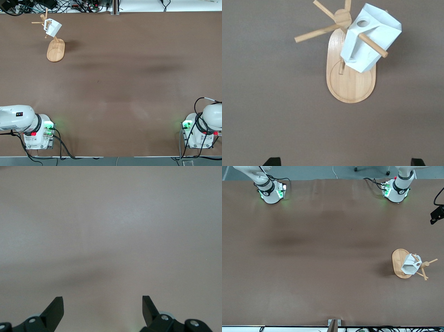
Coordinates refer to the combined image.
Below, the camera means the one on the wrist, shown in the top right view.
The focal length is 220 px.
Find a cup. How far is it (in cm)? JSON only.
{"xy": [374, 36], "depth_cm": 36.5}
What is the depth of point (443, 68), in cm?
61.3
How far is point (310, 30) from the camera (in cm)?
60.3
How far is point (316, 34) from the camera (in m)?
0.356
